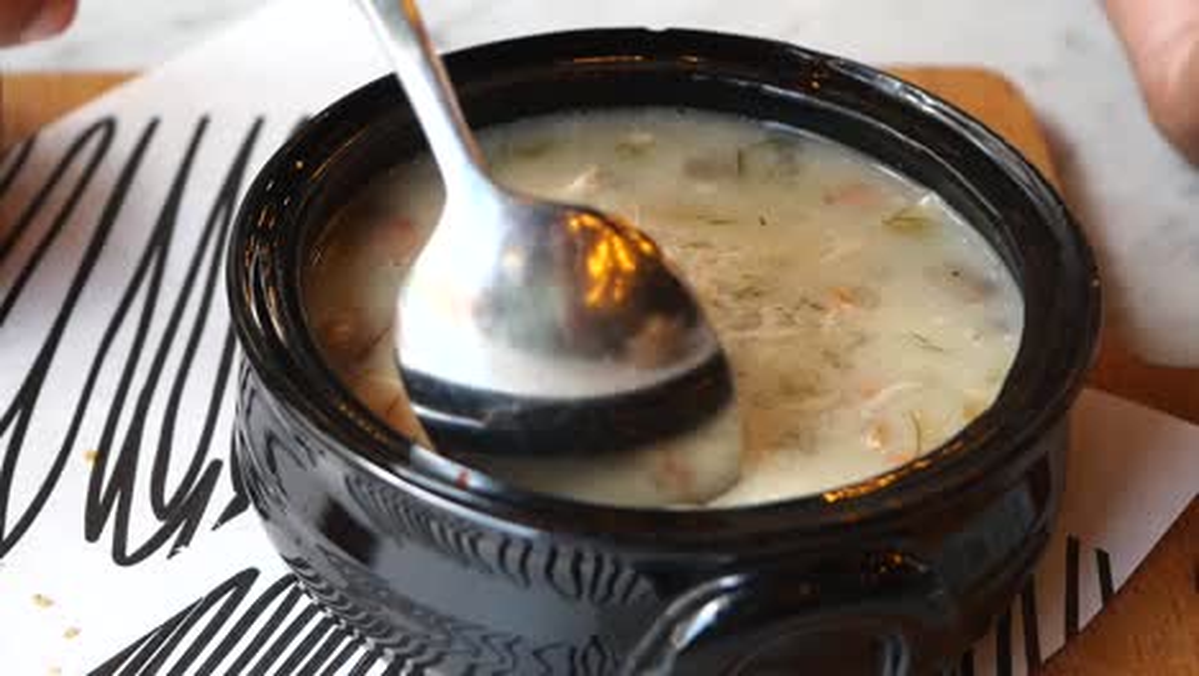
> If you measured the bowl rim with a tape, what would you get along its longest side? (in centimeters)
~13.0 centimetres.
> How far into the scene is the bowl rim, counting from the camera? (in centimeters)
~38.3 centimetres.
